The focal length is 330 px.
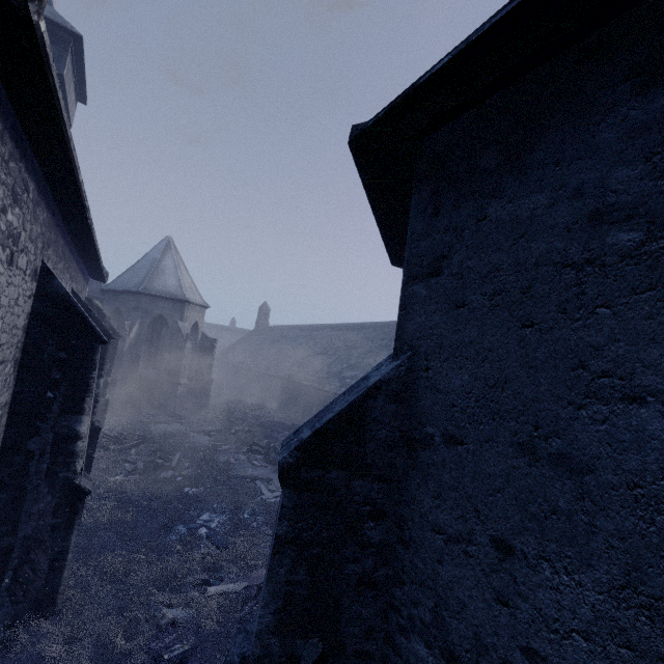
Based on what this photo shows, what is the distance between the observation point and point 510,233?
8.11 feet

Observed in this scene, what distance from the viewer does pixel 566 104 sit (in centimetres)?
228

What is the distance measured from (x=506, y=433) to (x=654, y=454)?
2.43 ft

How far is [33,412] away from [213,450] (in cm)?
1044

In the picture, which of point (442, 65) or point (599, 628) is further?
point (442, 65)

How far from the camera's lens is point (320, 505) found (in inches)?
111

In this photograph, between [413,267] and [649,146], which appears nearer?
[649,146]

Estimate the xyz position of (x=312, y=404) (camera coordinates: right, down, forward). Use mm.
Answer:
(-1456, 5470, 25188)

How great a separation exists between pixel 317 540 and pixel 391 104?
376 centimetres

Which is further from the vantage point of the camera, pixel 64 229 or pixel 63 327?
pixel 64 229

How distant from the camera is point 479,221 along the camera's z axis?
2.71m

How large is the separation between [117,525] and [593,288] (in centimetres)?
1027

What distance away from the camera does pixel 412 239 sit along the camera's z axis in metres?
3.34

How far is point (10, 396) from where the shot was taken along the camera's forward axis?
16.3 feet

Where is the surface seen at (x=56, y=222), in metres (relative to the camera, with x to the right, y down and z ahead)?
(-4.71, -1.87, 5.68)

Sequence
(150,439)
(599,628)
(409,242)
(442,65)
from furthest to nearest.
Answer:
(150,439) > (409,242) > (442,65) > (599,628)

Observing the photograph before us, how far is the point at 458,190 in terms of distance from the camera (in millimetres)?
2955

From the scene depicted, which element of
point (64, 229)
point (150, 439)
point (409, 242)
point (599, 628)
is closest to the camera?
point (599, 628)

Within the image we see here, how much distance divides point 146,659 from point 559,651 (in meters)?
6.22

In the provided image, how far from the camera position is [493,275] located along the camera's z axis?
99.8 inches

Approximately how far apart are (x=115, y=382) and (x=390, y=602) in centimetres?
2066

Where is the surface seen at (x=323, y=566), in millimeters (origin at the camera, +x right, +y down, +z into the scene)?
(-74, 1974, 2789)

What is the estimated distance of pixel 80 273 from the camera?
990 cm
